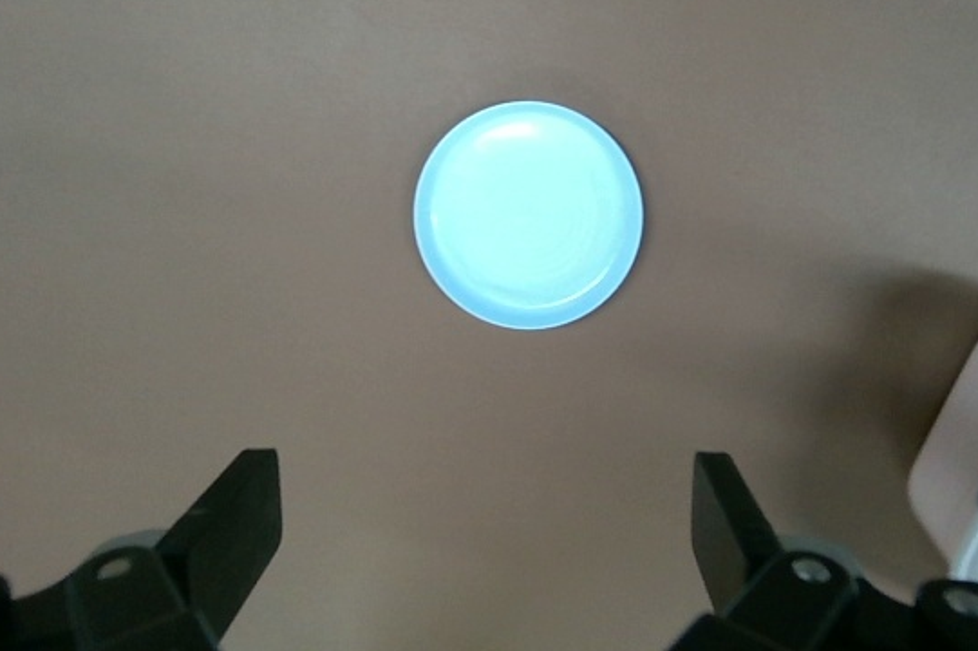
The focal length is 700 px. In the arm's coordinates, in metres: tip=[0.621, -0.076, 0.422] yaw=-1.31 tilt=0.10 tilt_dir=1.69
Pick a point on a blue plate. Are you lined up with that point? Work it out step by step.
Blue plate: at (526, 214)
Going straight down, the gripper lands at: (569, 263)
Offset right in the image ≈ -0.034 m
Offset up in the image ≈ 0.041 m
Image right, in the arm's axes = (cos(yaw), sin(yaw)) = (cos(-1.31), sin(-1.31)) = (0.258, -0.966)
Image up, in the arm's axes = (-sin(yaw), cos(yaw)) = (0.966, 0.258)
Move = offset right × image right + offset up × image up = -0.034 × (0.258, -0.966) + 0.041 × (0.966, 0.258) = (0.031, 0.043) m
Goal = tip + move = (0.621, -0.076) + (0.031, 0.043) = (0.652, -0.033) m
Distance to move = √(0.031² + 0.043²) = 0.053 m
Lined up (within 0.02 m)? 0.053 ≥ 0.02, so no
